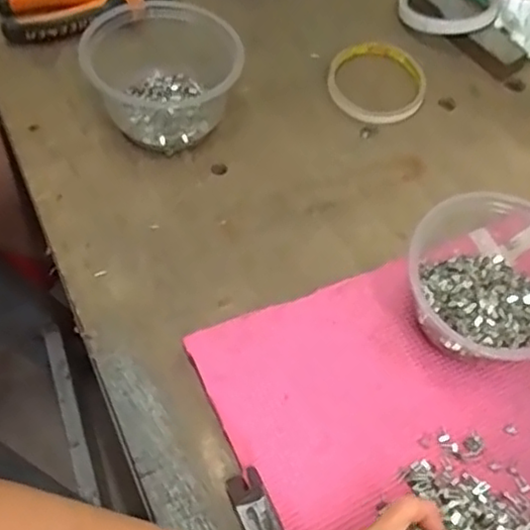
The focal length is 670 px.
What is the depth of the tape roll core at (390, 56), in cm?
57.3
